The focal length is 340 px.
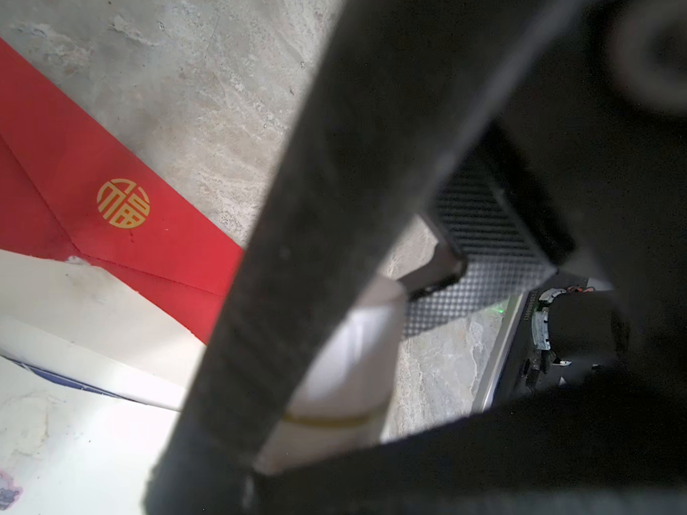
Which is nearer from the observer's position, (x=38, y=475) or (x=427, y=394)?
(x=38, y=475)

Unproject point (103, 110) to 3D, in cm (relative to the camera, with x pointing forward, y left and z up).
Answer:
(17.4, 13.2, 7.5)

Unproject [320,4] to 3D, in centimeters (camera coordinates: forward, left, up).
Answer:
(27.2, 2.1, 17.5)

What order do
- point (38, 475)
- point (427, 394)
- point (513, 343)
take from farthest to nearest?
point (513, 343)
point (427, 394)
point (38, 475)

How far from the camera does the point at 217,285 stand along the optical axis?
19.2 cm

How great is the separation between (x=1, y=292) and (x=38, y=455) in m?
0.075

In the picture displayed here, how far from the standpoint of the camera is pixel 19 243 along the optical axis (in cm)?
14.2

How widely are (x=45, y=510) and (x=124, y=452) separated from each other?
40mm

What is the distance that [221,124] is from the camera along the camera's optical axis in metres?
0.213

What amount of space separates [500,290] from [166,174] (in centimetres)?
18.1

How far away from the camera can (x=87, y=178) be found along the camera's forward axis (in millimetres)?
162

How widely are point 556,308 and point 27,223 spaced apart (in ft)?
1.362

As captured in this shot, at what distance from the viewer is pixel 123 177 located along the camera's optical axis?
172 mm

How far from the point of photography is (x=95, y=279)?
0.512 ft

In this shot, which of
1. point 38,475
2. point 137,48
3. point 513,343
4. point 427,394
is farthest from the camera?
point 513,343

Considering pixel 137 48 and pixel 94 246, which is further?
pixel 137 48

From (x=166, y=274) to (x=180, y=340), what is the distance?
36 millimetres

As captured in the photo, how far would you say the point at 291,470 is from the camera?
4.8 cm

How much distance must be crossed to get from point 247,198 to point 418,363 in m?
0.183

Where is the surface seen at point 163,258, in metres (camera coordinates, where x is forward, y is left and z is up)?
(0.176, 0.102, 0.000)

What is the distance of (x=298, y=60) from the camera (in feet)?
0.833

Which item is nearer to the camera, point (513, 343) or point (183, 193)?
point (183, 193)

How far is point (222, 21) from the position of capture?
223 mm
